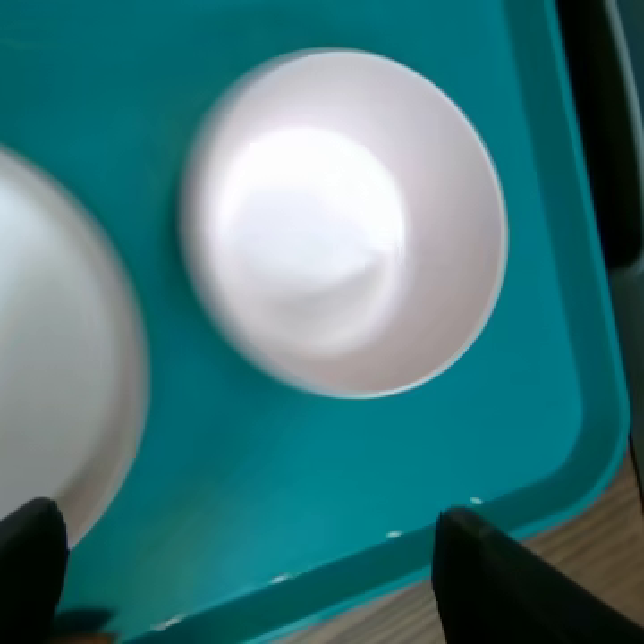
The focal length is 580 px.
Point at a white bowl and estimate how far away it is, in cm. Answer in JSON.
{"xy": [347, 229], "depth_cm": 24.6}
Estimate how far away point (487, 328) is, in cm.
27.0
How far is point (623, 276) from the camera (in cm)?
26.0
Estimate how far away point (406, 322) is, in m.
0.244
